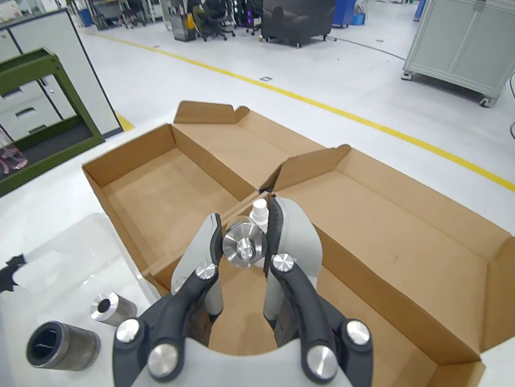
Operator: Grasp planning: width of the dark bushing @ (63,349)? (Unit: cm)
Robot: 5.5 cm
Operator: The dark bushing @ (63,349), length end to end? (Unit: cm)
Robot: 8.2 cm
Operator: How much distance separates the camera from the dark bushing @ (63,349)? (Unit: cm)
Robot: 23.3 cm
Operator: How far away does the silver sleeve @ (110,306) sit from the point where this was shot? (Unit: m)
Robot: 0.273 m
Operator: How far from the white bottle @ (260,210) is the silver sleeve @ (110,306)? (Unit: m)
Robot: 0.232 m
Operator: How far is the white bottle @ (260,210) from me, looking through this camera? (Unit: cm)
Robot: 23.5 cm
